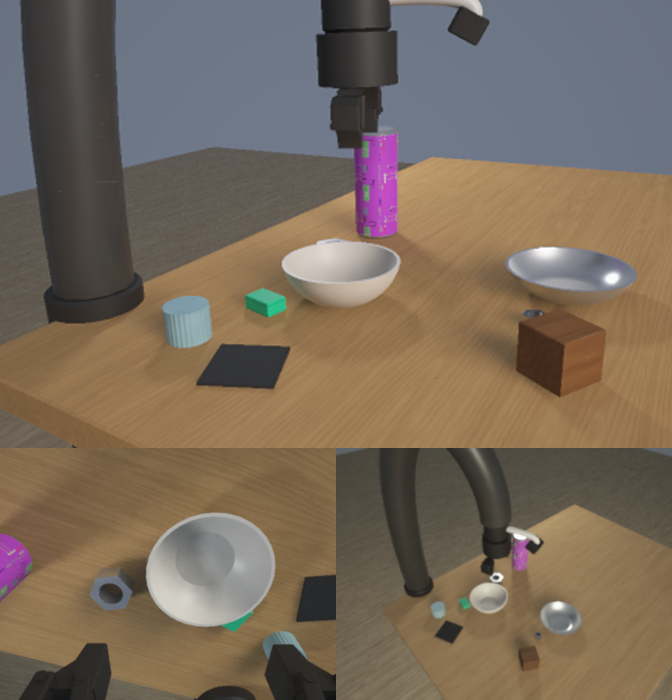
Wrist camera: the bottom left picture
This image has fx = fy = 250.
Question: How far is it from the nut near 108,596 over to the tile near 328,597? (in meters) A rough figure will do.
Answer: approx 0.24 m

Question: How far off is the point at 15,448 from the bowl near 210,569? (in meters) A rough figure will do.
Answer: It's about 0.20 m.

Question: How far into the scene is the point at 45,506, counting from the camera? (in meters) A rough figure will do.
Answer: Around 0.23 m.

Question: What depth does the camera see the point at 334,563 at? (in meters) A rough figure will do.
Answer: That's 0.26 m.

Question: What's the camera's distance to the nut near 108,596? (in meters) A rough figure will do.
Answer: About 0.27 m.

